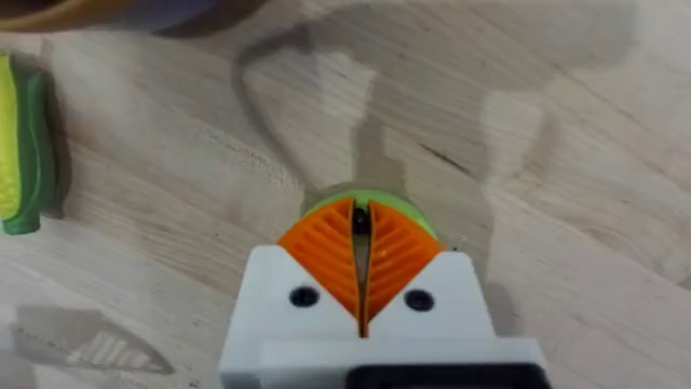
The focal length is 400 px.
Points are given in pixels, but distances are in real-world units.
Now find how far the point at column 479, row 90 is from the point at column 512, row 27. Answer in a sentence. It comes to 1.3 in.
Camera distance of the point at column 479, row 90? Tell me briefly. 8.0 in or so.
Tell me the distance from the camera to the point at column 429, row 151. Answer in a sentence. Its depth is about 8.4 in.
